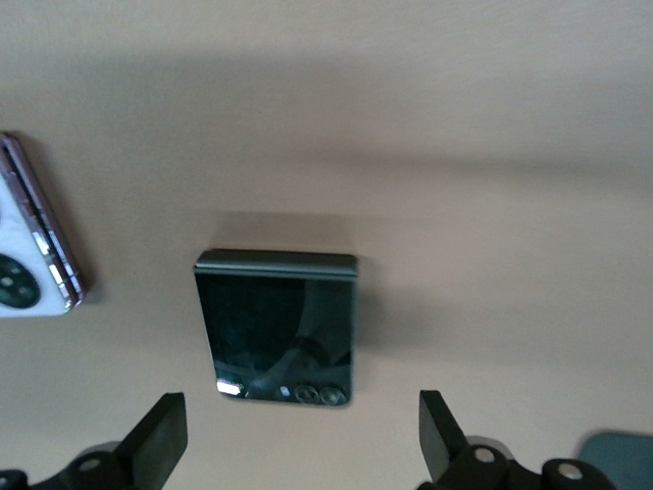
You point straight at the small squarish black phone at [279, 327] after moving twelve millimetres to the left and twenty-six millimetres up.
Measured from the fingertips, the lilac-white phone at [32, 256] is one hundred thirty-five millimetres away.
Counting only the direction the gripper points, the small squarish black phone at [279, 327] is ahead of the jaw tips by fifteen millimetres.
